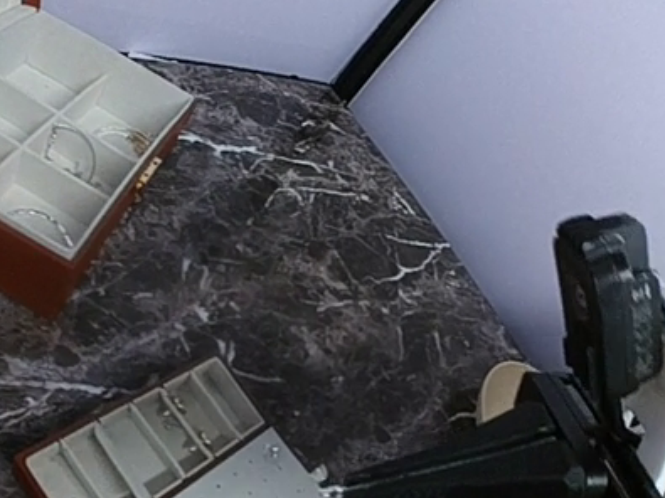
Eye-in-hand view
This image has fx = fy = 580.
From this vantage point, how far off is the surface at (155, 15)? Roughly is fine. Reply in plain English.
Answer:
From where the picture was taken, the surface at (155, 15) is about 0.60 m away.
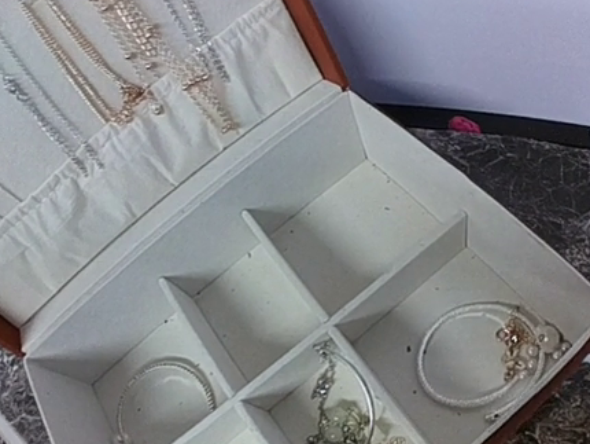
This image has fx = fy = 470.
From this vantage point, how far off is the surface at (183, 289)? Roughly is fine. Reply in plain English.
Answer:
From where the picture was taken, the surface at (183, 289) is about 0.26 m away.
